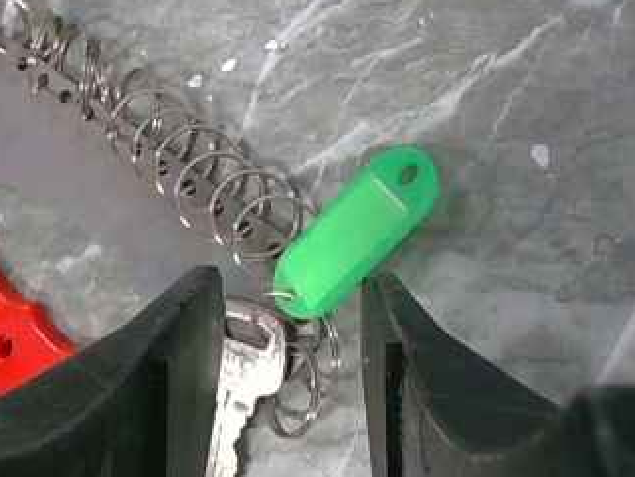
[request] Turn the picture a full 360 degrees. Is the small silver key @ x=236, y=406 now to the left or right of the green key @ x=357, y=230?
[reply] left
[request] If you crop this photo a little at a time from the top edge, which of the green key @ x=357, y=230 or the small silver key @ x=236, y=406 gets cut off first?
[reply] the green key
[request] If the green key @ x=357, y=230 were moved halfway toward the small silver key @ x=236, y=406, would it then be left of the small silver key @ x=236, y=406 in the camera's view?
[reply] no
